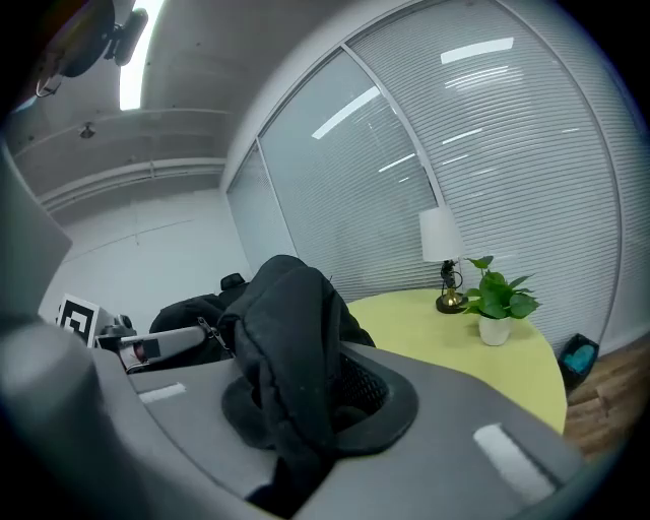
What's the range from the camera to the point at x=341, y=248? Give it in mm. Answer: 1031 mm
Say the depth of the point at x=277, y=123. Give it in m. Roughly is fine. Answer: 1.05 m
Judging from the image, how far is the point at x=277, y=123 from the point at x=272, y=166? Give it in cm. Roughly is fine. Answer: 39 cm
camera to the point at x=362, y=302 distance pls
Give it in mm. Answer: 905 mm
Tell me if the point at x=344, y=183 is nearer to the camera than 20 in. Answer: no
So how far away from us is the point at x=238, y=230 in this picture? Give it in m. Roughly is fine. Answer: 1.99 m
